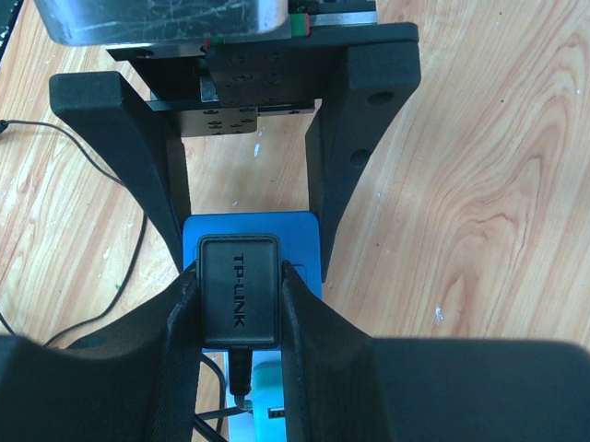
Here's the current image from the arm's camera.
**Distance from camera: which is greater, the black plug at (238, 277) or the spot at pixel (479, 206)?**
spot at pixel (479, 206)

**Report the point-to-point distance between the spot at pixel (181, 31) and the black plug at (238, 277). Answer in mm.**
74

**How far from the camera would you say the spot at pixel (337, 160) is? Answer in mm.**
148

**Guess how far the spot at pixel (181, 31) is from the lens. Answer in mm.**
64

